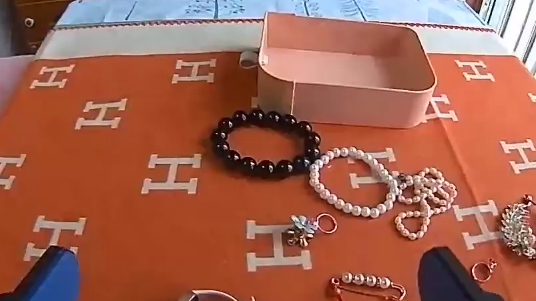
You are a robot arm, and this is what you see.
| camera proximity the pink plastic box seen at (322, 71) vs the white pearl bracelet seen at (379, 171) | the white pearl bracelet |
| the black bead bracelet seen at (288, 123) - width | 0.114 meters |
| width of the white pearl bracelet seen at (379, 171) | 0.086 meters |
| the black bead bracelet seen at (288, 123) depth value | 0.441 meters |
